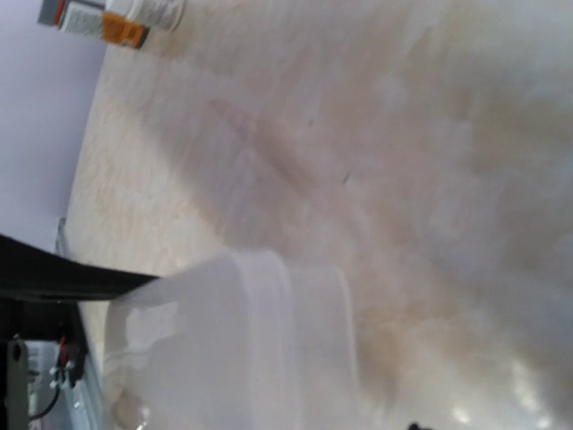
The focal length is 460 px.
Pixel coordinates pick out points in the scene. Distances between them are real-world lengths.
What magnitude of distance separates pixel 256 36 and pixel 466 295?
0.19 m

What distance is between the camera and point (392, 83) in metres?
0.16

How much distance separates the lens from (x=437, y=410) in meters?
0.13

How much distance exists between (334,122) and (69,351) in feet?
1.57

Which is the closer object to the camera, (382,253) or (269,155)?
(382,253)

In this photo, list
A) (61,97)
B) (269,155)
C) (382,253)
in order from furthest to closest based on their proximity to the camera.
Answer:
(61,97)
(269,155)
(382,253)

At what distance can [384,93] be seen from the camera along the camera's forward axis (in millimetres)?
165

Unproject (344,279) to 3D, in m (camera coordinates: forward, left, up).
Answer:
(0.170, -0.023, -0.024)

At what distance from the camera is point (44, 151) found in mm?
657

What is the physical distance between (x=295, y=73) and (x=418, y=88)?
0.254 ft

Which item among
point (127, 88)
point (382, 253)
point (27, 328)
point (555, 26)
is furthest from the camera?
point (27, 328)

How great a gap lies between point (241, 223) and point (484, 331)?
0.468 ft

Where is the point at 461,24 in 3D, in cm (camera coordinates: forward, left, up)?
(13.9, -6.0, 6.3)

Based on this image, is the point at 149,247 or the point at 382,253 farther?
the point at 149,247

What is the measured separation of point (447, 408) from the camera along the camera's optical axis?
12.7cm

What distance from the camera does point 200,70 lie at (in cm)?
30.8

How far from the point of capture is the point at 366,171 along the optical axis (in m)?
0.17

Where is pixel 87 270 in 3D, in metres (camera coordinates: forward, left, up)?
(0.148, 0.066, -0.019)

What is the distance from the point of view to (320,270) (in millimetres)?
181

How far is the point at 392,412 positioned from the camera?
14.3 centimetres

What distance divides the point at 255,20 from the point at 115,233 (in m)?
0.27

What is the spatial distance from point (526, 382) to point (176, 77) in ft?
1.05

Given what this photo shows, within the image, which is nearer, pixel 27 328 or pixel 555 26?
pixel 555 26
